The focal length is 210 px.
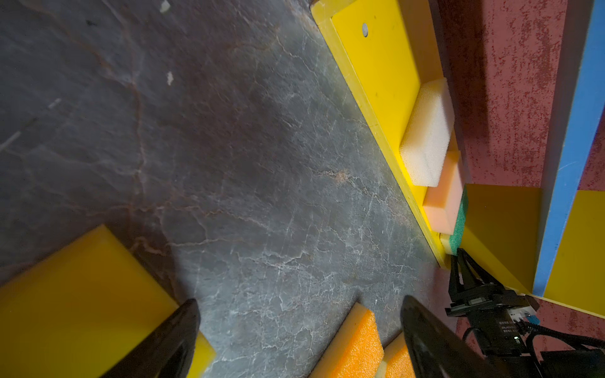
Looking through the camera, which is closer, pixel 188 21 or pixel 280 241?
pixel 188 21

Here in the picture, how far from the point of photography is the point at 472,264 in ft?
1.29

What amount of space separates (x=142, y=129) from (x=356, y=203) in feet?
0.59

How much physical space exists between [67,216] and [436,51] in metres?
0.41

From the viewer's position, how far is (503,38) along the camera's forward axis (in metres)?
0.36

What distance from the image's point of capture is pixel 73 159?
0.264ft

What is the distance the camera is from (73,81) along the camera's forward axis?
7.9 centimetres

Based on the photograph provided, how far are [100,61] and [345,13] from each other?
0.524 feet

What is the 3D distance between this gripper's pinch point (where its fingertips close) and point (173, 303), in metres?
0.06

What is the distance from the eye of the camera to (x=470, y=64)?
16.13 inches

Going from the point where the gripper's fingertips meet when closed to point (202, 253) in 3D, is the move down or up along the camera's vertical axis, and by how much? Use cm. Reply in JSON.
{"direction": "up", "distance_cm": 1.7}

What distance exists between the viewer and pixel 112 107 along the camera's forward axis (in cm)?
8.7

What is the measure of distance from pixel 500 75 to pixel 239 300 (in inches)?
22.10

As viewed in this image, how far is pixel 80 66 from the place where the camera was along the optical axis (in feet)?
0.26

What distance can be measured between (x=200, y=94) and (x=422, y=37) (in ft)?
0.95

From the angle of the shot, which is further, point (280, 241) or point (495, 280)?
point (495, 280)

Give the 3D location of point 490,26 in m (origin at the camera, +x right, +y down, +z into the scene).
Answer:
(0.316, -0.250, 0.353)

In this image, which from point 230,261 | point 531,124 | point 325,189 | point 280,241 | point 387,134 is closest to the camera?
point 230,261

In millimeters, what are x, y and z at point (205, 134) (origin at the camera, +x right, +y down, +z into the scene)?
(-50, -26, 113)

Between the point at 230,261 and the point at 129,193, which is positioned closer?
the point at 129,193

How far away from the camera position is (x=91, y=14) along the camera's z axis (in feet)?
0.27

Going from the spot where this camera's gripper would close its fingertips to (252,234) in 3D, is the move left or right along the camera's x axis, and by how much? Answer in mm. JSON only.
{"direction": "left", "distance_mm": 30}

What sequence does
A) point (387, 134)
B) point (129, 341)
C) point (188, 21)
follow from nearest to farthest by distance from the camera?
1. point (129, 341)
2. point (188, 21)
3. point (387, 134)

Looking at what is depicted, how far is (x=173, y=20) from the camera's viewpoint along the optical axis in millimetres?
99

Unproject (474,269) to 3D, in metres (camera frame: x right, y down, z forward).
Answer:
(0.319, 0.141, 0.389)

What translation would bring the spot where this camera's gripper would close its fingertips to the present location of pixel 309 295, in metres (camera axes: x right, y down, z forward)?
(0.008, 0.033, 0.083)
